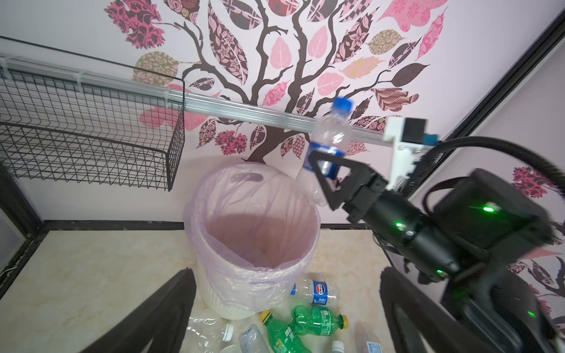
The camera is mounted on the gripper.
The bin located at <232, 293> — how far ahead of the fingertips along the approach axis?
0.144 m
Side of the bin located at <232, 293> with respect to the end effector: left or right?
Left
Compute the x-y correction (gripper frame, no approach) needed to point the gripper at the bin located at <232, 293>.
Left: 0.085 m, down: 0.231 m
